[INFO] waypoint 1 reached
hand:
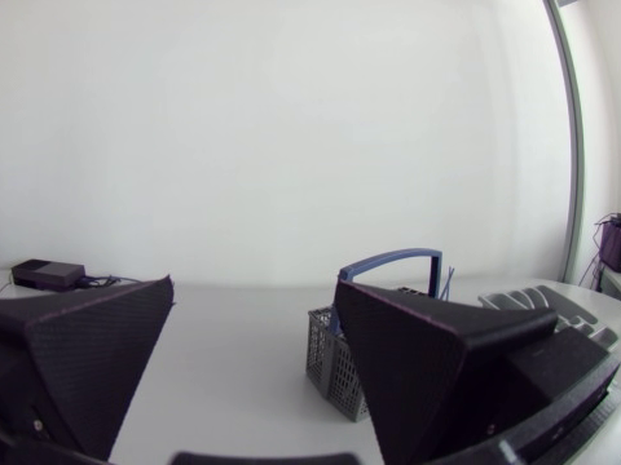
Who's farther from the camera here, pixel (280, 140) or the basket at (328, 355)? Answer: Pixel (280, 140)
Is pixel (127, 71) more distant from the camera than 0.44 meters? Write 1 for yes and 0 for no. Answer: 1
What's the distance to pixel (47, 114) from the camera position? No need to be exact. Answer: Approx. 0.60 meters
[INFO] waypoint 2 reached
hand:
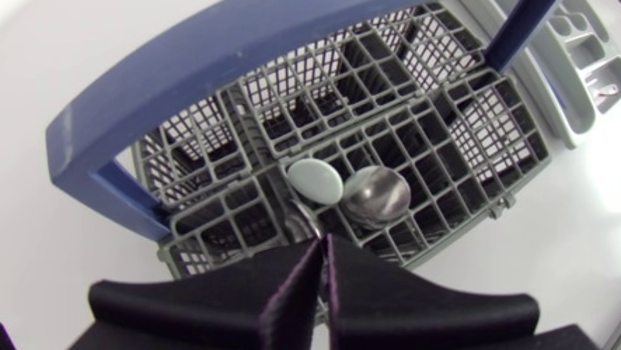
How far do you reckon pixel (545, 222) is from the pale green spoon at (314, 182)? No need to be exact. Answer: Approx. 0.29 meters
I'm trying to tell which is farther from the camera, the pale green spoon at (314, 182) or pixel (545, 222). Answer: Pixel (545, 222)
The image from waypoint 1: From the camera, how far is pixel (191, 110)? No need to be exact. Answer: Approx. 0.70 meters
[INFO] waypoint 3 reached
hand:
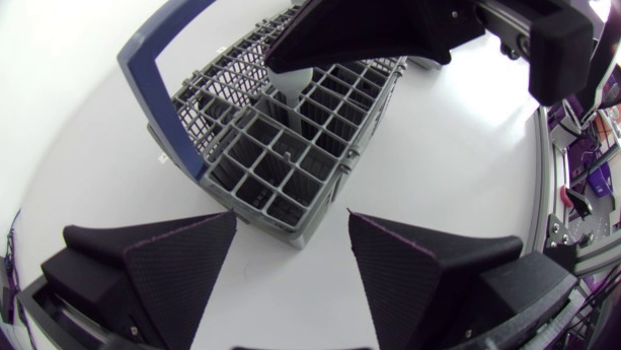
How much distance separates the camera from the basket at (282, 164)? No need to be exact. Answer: Approx. 0.14 meters
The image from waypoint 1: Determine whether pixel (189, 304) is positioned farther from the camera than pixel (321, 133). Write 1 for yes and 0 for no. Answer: 0
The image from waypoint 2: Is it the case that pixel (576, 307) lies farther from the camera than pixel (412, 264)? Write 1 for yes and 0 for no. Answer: 1
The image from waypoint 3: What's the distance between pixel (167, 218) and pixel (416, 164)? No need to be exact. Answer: Approx. 0.31 meters
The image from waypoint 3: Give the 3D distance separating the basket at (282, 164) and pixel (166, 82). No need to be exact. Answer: Approx. 0.35 meters
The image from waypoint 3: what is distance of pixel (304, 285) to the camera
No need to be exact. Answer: Approx. 0.21 meters
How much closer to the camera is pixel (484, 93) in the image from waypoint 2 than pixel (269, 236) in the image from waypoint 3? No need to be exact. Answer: 0.06 meters
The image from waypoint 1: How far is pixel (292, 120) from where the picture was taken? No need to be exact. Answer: Approx. 0.76 meters
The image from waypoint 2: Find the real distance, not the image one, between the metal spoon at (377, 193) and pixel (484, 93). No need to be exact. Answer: Approx. 0.10 meters
